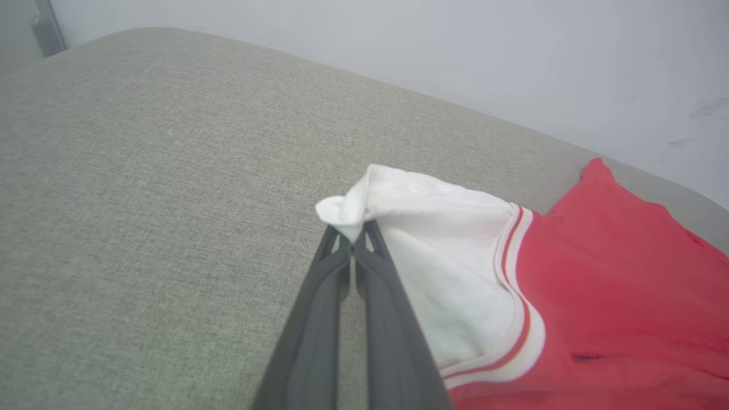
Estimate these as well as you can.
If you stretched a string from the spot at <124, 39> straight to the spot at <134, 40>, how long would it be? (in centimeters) 1.2 cm
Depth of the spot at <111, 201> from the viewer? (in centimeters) 16.4 cm
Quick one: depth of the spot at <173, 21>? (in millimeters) 556 mm
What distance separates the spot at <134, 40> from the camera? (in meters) 0.324 m
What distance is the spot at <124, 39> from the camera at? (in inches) 12.6 in
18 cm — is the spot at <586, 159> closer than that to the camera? nope
